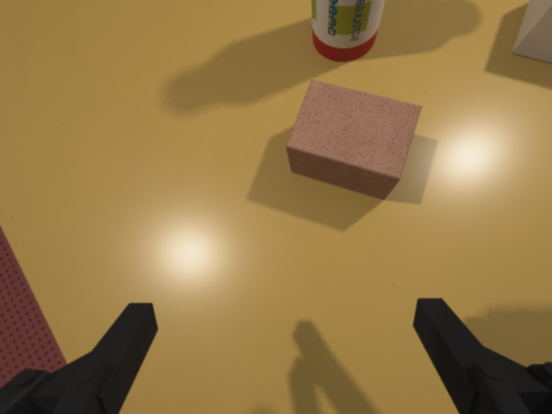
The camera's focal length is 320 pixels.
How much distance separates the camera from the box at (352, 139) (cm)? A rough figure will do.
18cm
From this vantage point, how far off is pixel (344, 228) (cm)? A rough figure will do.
22cm
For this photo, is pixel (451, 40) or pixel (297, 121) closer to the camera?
Pixel (297, 121)
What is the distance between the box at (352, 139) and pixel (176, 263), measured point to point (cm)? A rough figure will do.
14cm
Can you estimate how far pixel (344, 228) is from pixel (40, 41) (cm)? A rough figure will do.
31cm
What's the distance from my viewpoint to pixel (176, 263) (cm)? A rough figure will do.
23cm
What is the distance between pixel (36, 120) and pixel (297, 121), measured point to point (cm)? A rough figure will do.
23cm
